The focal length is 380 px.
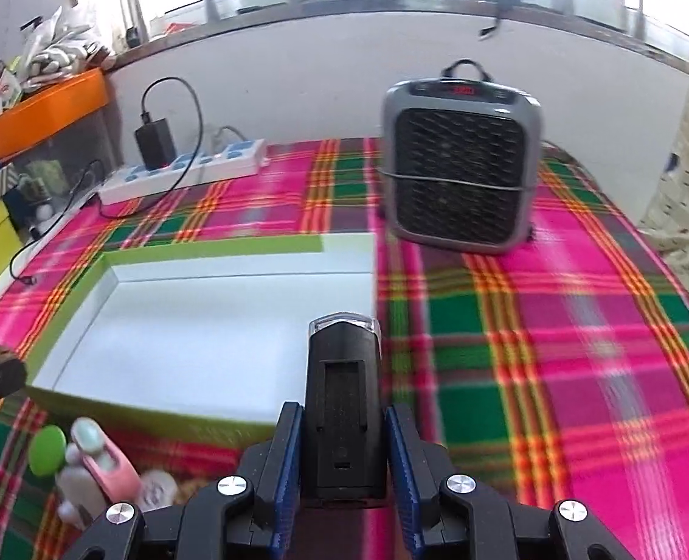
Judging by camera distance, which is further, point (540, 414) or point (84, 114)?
point (84, 114)

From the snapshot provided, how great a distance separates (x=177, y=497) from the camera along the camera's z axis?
0.140 meters

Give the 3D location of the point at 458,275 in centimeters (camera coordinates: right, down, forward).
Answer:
(8.3, -0.4, 26.7)

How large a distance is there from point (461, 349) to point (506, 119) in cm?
15.2

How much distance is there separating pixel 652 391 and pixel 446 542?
0.693 ft

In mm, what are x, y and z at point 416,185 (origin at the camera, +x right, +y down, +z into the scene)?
(52, -69, 264)

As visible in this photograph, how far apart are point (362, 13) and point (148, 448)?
572mm

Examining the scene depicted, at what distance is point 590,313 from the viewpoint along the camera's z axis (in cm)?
22.9

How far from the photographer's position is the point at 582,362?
198 millimetres

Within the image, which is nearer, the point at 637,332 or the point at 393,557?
the point at 393,557

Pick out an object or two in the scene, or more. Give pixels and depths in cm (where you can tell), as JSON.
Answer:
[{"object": "grey heater", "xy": [458, 167], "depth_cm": 24.5}, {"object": "clear lens", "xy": [345, 318]}]

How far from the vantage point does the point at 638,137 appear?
1.526 feet

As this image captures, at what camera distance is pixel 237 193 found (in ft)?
1.363

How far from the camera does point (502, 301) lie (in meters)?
0.244

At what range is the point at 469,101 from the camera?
21.7 centimetres

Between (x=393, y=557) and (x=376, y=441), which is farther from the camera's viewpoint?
(x=393, y=557)

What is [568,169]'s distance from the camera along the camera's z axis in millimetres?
431

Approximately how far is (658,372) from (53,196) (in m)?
0.799
